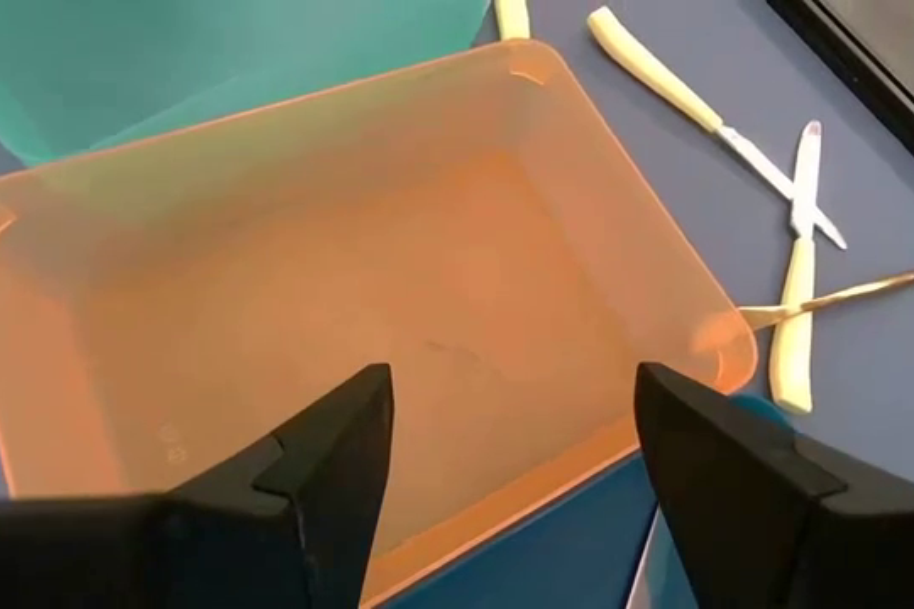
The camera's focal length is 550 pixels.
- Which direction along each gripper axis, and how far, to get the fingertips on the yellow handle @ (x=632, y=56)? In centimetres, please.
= right: 9.2; up: 8.2; forward: 28.8
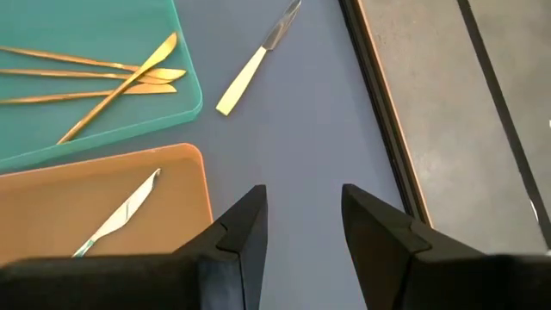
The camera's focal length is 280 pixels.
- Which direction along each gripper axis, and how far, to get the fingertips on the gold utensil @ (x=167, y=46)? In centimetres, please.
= left: 15.4; up: 6.1; forward: 30.4
